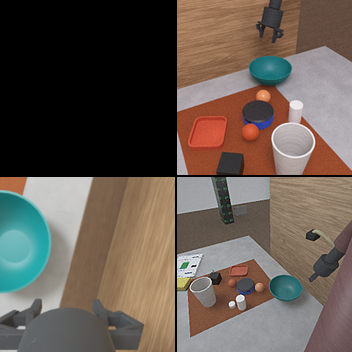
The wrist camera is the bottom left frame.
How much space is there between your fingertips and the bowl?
16.9 cm.
